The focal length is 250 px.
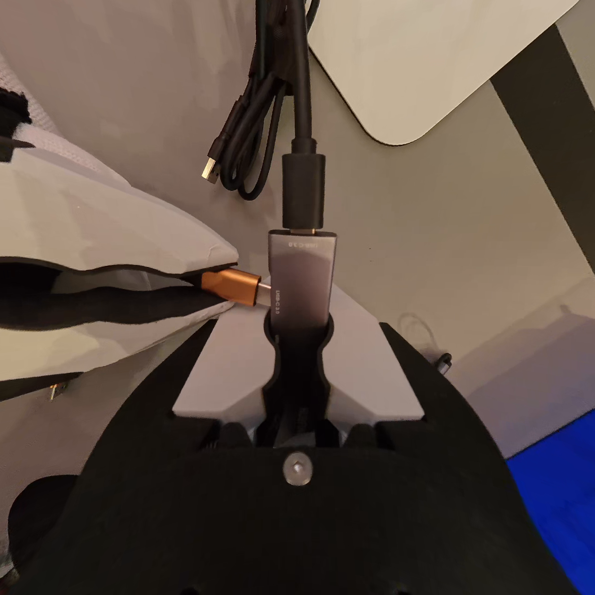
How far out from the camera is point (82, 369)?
3.29 inches

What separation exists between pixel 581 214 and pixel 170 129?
0.996 feet

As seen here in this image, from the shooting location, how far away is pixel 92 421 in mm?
218

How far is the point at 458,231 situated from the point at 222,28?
208 millimetres

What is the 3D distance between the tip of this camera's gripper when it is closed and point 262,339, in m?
0.074

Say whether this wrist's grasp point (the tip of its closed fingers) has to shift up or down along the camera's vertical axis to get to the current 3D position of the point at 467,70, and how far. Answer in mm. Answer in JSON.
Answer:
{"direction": "up", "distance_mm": 131}

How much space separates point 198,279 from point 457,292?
198 mm

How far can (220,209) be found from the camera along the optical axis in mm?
181

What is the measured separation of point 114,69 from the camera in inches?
6.23

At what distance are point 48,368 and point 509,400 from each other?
1.036 ft

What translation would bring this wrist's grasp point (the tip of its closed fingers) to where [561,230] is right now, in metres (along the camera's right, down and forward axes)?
(0.202, -0.036, 0.038)

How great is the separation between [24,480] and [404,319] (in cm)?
37.2

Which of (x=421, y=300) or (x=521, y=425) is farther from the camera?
(x=521, y=425)

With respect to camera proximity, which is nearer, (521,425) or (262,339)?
(262,339)

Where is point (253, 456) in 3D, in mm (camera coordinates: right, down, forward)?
(-9, 33, 51)

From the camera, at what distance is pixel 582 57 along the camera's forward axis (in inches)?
6.44

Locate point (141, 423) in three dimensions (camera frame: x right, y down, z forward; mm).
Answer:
(-38, 31, 61)

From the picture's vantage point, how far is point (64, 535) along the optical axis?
4.4 cm

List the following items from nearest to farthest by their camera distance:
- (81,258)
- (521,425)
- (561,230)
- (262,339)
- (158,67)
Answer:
(81,258) → (262,339) → (158,67) → (561,230) → (521,425)

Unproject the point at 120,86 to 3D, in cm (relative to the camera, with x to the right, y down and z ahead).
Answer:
(-11.4, -13.6, 16.1)

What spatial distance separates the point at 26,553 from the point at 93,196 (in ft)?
1.204

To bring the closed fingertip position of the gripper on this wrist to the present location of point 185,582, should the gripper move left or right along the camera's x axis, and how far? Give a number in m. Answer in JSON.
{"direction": "left", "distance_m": 0.017}

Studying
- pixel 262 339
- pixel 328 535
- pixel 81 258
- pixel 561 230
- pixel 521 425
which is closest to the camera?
pixel 328 535

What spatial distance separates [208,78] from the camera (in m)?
0.161

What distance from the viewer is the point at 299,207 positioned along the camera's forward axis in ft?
0.245

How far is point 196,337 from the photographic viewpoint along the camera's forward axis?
8.6cm

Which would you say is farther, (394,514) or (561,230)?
(561,230)
